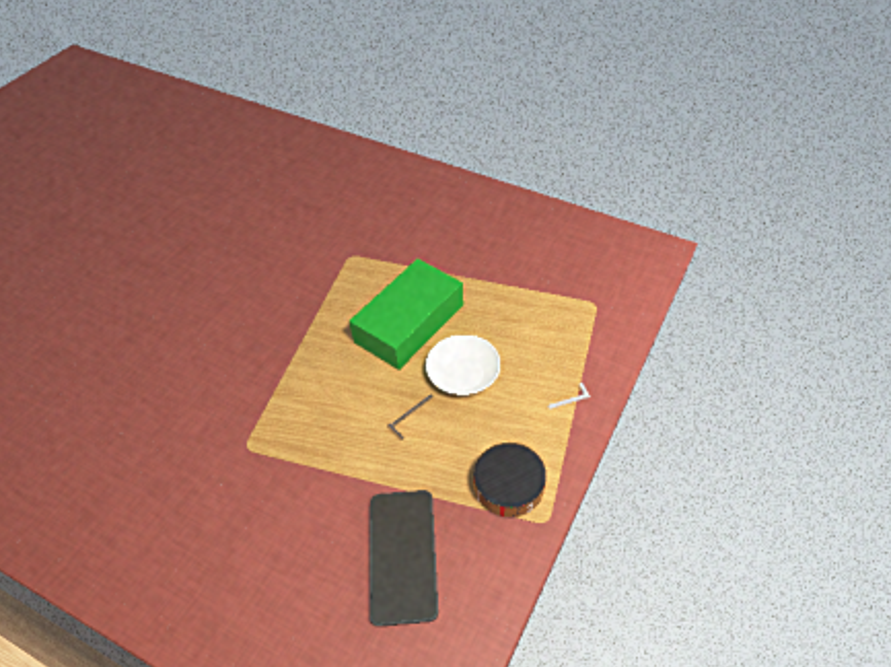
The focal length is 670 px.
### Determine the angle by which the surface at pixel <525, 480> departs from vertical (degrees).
90

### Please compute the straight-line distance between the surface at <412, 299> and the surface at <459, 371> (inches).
4.7

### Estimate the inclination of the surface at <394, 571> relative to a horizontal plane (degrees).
0

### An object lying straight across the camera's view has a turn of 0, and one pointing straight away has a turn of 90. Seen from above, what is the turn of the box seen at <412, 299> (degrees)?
52

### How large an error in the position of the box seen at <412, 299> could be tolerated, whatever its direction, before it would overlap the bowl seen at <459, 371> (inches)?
1.0

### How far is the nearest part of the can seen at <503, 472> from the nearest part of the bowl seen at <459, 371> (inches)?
3.3

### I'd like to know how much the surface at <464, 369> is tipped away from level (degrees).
1

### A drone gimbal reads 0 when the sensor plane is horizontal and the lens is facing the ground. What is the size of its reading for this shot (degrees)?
40

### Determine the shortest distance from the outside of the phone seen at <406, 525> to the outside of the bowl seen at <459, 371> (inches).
5.2

